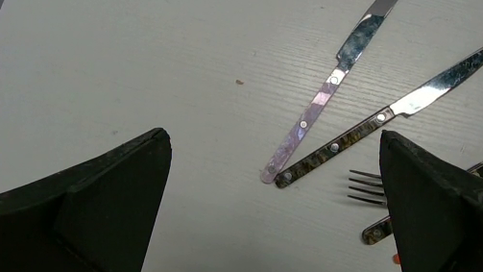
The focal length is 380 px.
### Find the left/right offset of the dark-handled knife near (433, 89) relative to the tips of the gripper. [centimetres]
13.0 cm right or so.

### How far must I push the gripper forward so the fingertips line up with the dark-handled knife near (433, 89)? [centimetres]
12.7 cm along the approach axis.

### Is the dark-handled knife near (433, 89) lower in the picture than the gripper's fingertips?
No.

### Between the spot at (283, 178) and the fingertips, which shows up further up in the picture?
In the picture, the fingertips appear further up.

